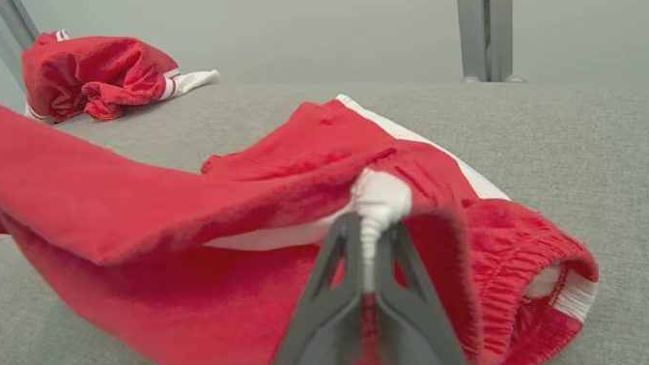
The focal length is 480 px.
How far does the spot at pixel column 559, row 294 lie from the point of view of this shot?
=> About 200 mm
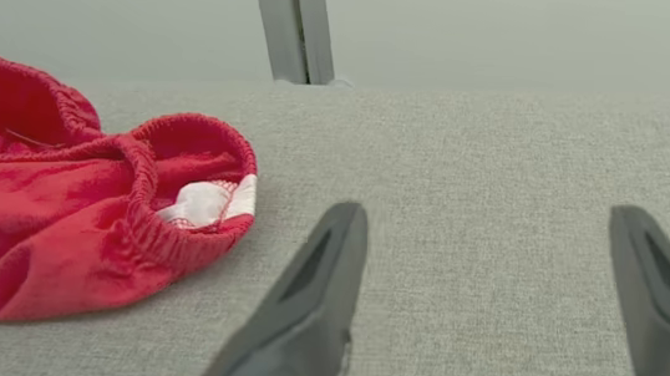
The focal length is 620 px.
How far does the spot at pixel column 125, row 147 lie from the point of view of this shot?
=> About 275 mm
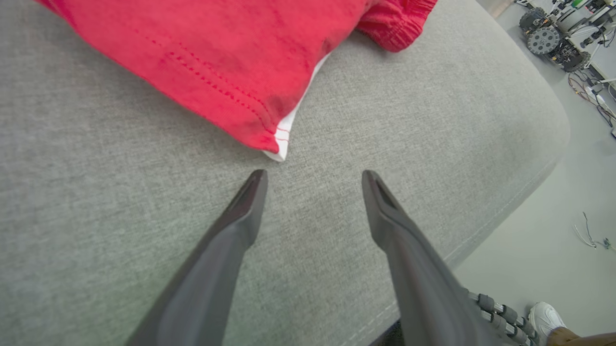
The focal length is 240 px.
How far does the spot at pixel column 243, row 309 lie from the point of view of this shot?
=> About 86 mm
